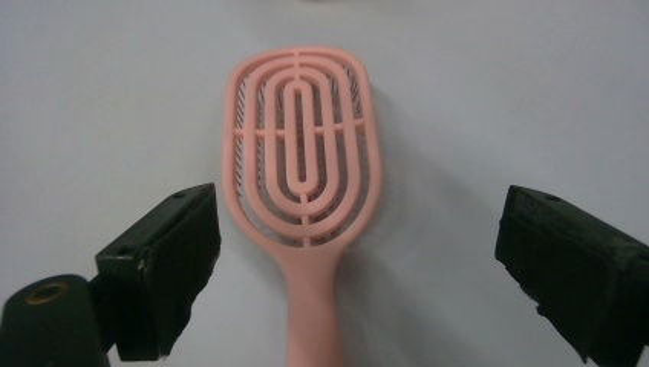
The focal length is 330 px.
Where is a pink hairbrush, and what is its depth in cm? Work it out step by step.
Location: (303, 159)
Endpoints: (228, 207), (374, 207)
Size in pixels = 374 − 228 = 146 px
Actual size ≈ 6.5 cm
Distance from the camera = focal length × actual size ÷ size in pixels = 330 × 6.5 ÷ 146 = 14.7 cm
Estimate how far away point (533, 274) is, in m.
0.078
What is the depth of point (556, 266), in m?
0.072
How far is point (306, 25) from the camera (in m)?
0.224
